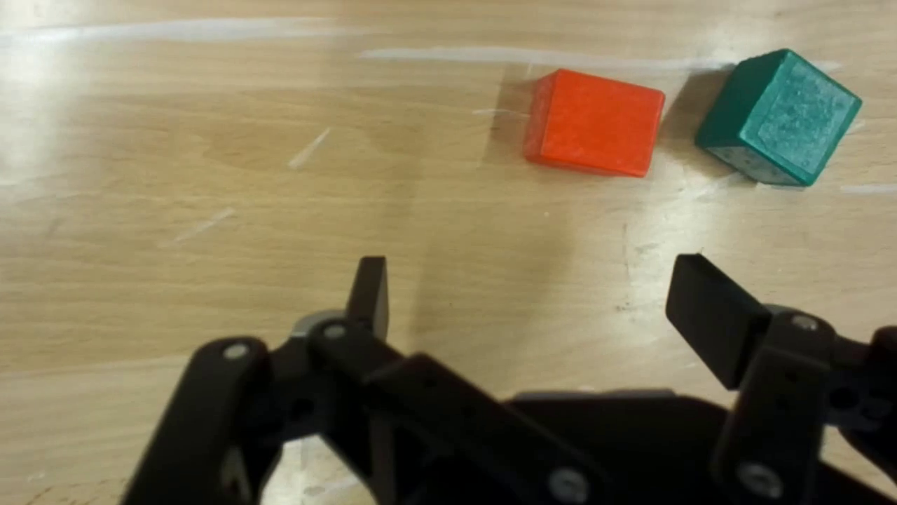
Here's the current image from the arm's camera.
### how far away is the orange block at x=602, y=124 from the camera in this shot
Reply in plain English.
I'd estimate 6.5 inches.

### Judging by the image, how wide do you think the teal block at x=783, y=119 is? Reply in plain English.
Just about 1.7 inches.

